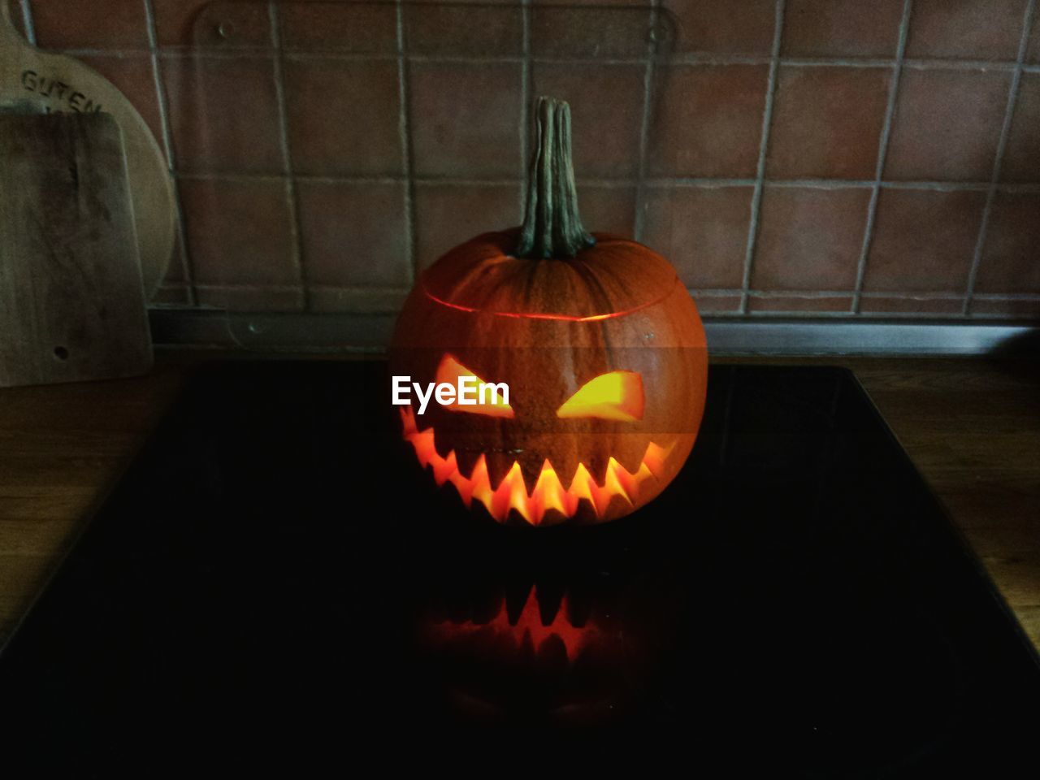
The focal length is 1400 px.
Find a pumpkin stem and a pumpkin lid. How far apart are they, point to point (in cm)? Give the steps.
Pumpkin stem: pixel (553, 189), depth ≈ 98.1 cm
Pumpkin lid: pixel (552, 251), depth ≈ 99.1 cm
Gap in the image plane ≈ 4.2 cm
Depth gap = 99.1 - 98.1 = 1.0 cm
Distance = √(gap in the image plane² + depth gap²) = √(4.2² + 1.0²) = 4.3 cm
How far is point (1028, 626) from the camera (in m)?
0.927
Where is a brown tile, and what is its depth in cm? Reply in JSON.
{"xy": [946, 125], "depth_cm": 117.4}
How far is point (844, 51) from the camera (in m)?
1.148
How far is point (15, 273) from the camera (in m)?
1.149
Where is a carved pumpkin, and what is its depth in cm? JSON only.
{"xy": [554, 360], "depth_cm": 94.1}
